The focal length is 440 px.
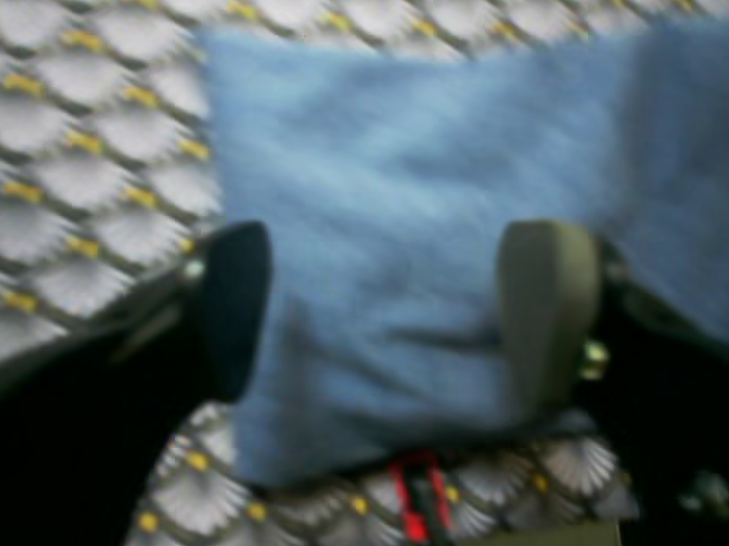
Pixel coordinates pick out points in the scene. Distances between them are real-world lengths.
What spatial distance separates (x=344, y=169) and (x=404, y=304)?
4.8cm

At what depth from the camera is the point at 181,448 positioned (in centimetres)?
16.8

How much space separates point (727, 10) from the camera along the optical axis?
210mm

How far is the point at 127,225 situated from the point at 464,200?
0.418 feet

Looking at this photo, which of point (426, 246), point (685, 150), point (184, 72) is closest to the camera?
point (426, 246)

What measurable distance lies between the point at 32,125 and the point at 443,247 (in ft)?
0.53

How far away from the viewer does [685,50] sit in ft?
0.50

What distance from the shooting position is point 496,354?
0.15 meters

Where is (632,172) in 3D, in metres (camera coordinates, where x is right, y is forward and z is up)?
(0.100, 0.158, 0.037)

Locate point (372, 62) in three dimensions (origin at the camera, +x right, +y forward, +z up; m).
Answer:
(0.003, 0.154, 0.074)

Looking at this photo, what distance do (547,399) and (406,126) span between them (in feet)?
0.33

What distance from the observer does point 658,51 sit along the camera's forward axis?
6.07 inches

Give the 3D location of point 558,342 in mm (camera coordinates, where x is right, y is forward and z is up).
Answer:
(35, 77, -13)

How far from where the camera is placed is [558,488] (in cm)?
17.4

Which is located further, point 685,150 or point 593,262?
point 685,150

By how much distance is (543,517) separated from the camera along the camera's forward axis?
0.566 feet

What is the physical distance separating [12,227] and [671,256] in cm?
24.9

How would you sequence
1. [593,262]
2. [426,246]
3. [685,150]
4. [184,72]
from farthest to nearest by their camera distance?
[184,72]
[685,150]
[426,246]
[593,262]

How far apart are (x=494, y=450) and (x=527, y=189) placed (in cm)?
10.4

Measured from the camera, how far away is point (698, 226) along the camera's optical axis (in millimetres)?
162

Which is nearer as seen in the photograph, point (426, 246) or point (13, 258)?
point (426, 246)

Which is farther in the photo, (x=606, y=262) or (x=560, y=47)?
(x=560, y=47)

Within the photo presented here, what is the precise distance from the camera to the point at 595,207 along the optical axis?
152 millimetres
